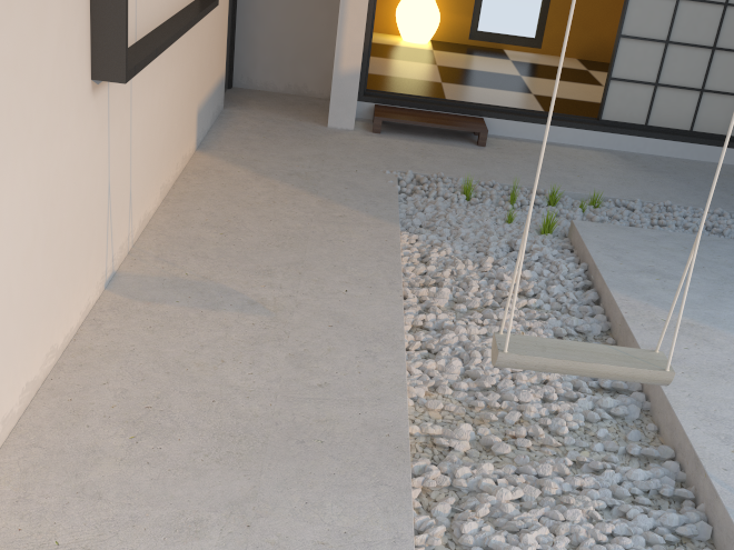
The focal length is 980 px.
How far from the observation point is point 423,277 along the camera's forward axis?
13.5ft

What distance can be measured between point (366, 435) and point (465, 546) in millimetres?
498

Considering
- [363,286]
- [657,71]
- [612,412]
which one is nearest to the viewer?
[612,412]

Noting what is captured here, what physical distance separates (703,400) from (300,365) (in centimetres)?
130

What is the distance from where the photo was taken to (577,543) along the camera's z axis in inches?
98.1

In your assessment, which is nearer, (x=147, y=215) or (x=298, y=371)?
(x=298, y=371)

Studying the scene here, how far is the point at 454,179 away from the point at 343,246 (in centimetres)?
138

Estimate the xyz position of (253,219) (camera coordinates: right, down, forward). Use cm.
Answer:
(-51, -24, 442)

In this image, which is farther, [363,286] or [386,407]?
[363,286]

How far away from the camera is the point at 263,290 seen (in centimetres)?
369

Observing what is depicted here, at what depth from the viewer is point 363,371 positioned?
3167 millimetres

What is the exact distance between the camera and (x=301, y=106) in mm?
6627

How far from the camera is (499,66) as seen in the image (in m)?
8.25

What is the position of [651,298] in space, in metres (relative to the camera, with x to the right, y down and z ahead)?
(1.13, 0.09, 3.94)

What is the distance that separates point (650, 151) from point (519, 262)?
14.5 ft

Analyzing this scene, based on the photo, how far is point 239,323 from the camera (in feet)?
11.1

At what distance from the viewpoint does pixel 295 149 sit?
5.60m

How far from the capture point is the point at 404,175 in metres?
5.40

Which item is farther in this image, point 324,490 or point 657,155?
point 657,155

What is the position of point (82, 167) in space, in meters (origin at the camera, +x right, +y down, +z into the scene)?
(-0.88, -0.33, 3.10)

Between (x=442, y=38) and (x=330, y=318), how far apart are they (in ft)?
19.9

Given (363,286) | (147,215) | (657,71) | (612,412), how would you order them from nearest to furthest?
1. (612,412)
2. (363,286)
3. (147,215)
4. (657,71)

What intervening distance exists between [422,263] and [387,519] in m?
1.93
